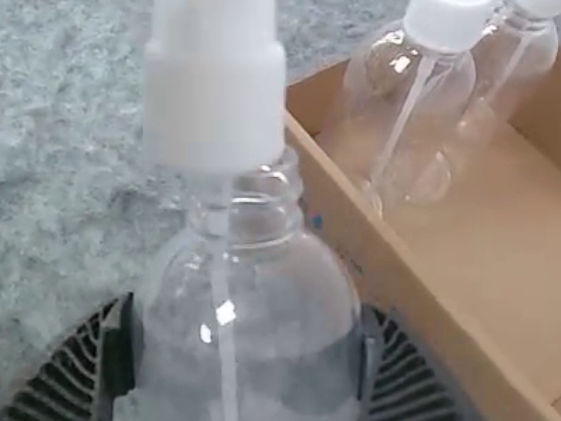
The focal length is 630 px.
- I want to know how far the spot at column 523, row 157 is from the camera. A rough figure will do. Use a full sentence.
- From the lens, the spot at column 523, row 157 is about 35 centimeters away.
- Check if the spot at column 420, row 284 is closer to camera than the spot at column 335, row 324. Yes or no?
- no
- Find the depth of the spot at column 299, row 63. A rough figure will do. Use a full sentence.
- Along the camera's viewing axis, the spot at column 299, row 63 is 35 centimeters out.
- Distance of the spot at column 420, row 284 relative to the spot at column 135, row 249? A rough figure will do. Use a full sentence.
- In the real scene, the spot at column 135, row 249 and the spot at column 420, row 284 are separated by 12 centimeters, point to point.
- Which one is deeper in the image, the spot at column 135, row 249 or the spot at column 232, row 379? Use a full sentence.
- Of the pair the spot at column 232, row 379 and the spot at column 135, row 249, the one farther out is the spot at column 135, row 249.
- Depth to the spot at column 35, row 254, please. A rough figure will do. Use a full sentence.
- The camera depth at the spot at column 35, row 254 is 25 centimeters.
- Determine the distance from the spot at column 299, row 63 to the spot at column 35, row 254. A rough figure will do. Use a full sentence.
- The real-world distance between the spot at column 299, row 63 and the spot at column 35, row 254 is approximately 18 centimeters.
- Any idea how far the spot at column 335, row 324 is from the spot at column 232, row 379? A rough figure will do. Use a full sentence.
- A string stretched from the spot at column 335, row 324 to the spot at column 232, row 379 would measure 2 centimeters.
